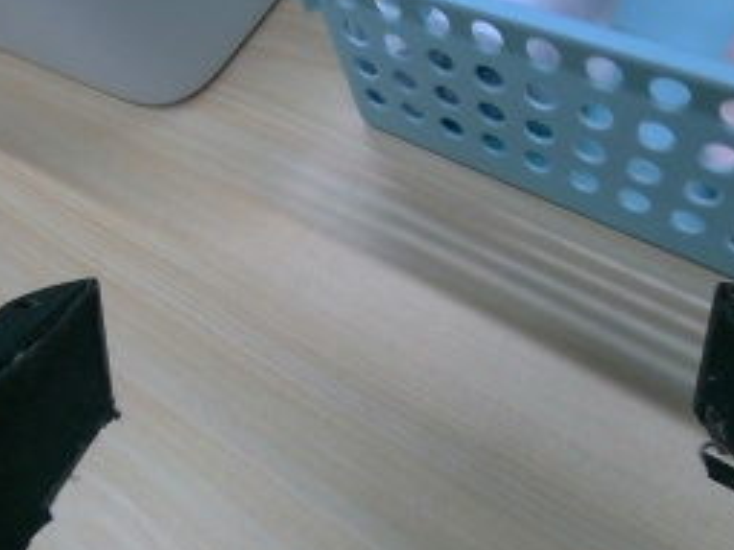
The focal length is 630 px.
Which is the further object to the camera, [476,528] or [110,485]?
[110,485]

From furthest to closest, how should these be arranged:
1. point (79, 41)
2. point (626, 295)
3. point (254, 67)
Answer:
point (254, 67)
point (79, 41)
point (626, 295)

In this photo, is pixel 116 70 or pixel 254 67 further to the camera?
pixel 254 67

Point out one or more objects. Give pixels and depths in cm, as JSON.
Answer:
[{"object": "blue perforated basket", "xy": [631, 107], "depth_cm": 14.7}]

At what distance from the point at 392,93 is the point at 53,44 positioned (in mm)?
141

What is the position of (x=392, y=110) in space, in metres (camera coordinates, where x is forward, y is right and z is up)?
(0.216, 0.009, 0.057)

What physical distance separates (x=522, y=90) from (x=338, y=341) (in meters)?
0.094

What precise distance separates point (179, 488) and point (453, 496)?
8.3 centimetres

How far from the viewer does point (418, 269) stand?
0.687 ft

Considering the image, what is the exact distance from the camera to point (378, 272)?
0.695ft

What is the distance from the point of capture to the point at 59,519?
194mm

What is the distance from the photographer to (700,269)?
0.629 feet

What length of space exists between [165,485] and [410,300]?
0.316 ft

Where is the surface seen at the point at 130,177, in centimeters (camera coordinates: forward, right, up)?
(25.1, -9.6, 4.0)

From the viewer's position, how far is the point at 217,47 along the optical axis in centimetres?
25.5

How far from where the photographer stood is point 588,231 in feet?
0.668

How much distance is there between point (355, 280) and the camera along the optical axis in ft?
0.695

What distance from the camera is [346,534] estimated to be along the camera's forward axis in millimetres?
178
